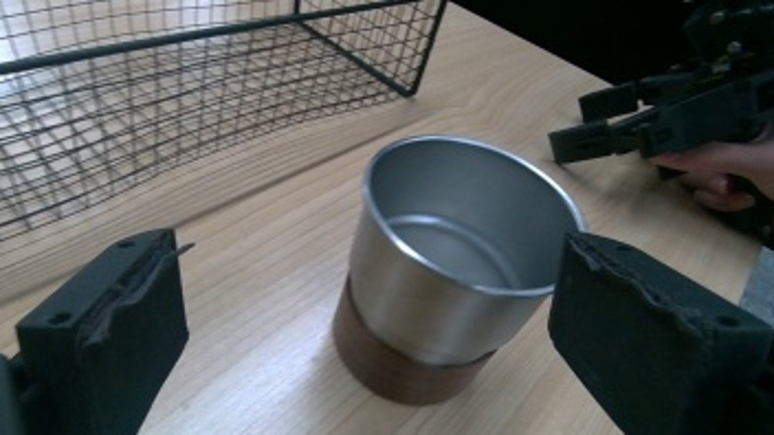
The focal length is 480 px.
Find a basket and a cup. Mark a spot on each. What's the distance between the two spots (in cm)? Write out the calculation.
Basket: at (275, 64), depth ≈ 36.5 cm
Cup: at (469, 216), depth ≈ 20.9 cm
Offset in the image plane ≈ 16.9 cm
Depth offset = 36.5 - 20.9 = 15.6 cm
Straight-line distance = sqrt(offset in the image plane^2 + depth offset^2) = sqrt(16.9^2 + 15.6^2) = 23.0 cm
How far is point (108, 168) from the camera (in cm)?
25.9
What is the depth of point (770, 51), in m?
0.267
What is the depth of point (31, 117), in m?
0.277
